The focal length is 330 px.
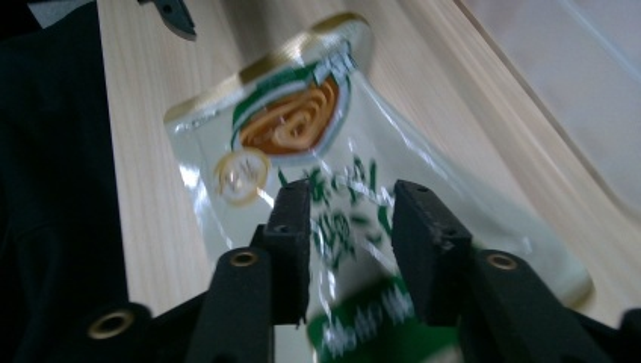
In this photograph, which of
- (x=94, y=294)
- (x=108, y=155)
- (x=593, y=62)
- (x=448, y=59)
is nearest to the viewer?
(x=593, y=62)

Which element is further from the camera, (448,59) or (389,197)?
(448,59)

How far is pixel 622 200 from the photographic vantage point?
0.134 meters

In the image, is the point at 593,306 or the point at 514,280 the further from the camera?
the point at 593,306

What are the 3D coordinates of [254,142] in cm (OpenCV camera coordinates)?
(-3.4, -2.0, 17.0)

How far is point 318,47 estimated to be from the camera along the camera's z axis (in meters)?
0.178

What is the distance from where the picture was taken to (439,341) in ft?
0.343

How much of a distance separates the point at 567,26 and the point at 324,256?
0.129 meters

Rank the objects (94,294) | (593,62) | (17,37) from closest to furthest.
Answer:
(593,62) < (94,294) < (17,37)

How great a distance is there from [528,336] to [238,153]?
5.80 inches

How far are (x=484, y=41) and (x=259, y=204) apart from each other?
0.153 metres

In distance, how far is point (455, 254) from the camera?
69 millimetres

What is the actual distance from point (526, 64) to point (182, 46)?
19.6 centimetres

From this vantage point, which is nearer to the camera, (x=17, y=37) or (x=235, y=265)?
(x=235, y=265)

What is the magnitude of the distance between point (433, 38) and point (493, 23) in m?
0.031

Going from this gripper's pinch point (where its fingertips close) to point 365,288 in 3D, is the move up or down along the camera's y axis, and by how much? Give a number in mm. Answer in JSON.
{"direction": "down", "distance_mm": 34}

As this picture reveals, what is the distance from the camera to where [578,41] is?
0.401 ft

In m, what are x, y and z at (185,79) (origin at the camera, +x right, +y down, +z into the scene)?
(-0.081, -0.061, 0.196)

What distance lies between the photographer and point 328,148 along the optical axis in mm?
157

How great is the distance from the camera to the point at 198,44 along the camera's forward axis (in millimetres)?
207

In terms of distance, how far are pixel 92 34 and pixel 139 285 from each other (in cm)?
22.4

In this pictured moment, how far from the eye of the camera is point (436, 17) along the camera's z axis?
0.194 meters

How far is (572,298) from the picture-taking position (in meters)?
0.127

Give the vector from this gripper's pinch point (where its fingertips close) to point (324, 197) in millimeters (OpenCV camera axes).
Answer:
(-7, 1, 36)

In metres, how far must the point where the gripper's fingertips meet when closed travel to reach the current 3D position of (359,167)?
0.042

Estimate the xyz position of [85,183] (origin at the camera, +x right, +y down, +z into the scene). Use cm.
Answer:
(-16.5, 0.2, 22.9)

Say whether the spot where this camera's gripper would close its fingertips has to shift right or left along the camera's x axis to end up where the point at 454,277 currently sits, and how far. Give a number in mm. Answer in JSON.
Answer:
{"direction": "right", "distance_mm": 20}
